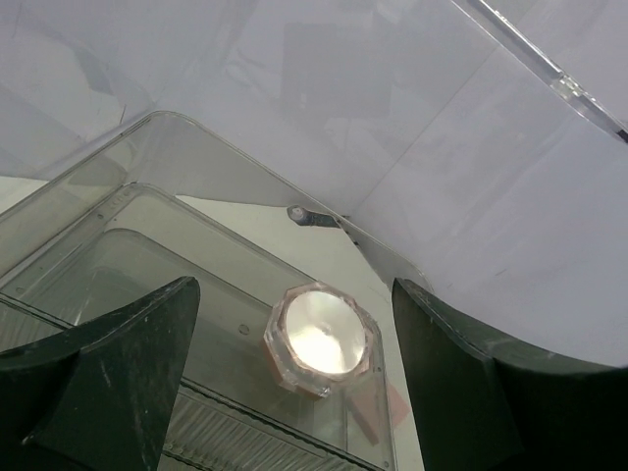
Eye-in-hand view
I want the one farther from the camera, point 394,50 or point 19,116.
point 394,50
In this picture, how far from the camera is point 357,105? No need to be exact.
53 cm
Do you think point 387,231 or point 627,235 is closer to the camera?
point 627,235
